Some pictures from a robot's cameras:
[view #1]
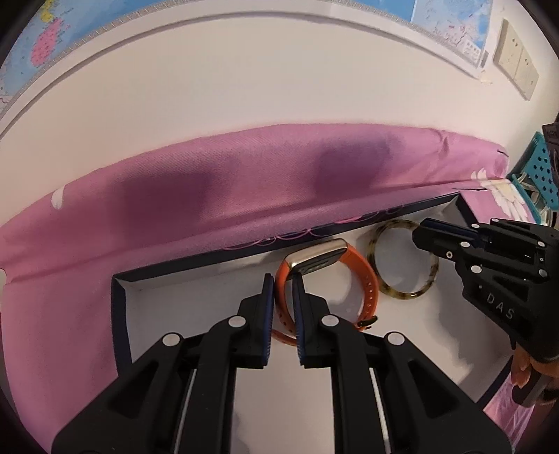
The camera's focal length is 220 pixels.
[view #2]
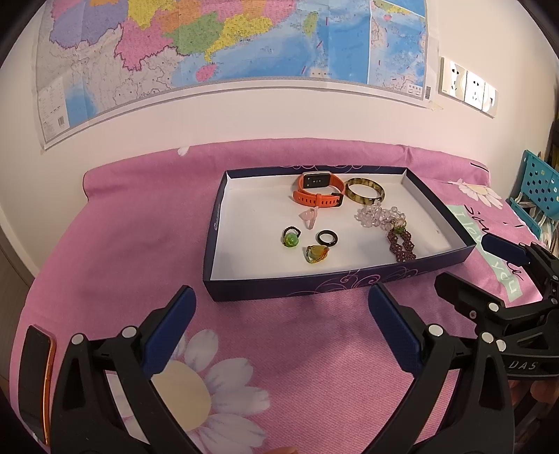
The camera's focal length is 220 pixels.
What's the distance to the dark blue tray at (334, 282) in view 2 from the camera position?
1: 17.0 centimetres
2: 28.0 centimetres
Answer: 1
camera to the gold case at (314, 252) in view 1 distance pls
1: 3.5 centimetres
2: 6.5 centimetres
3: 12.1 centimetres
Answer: 3
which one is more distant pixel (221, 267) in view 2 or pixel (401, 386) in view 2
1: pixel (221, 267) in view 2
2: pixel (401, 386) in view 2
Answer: 1
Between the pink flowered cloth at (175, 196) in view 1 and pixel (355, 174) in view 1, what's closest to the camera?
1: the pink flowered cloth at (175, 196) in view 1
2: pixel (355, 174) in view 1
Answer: 1
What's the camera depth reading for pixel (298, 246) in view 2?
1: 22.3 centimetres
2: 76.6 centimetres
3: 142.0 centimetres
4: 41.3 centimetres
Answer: 1
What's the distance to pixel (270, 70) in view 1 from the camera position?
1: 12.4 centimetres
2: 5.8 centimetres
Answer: 1
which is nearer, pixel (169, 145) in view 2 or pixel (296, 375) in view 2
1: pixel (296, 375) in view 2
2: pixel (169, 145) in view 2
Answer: 1
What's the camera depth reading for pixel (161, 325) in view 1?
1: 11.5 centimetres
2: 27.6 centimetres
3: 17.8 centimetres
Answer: 1
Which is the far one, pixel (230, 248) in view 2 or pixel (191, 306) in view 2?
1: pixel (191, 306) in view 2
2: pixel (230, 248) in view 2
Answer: 2
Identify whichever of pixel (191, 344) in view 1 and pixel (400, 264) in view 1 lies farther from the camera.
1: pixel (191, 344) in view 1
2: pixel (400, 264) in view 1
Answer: 2
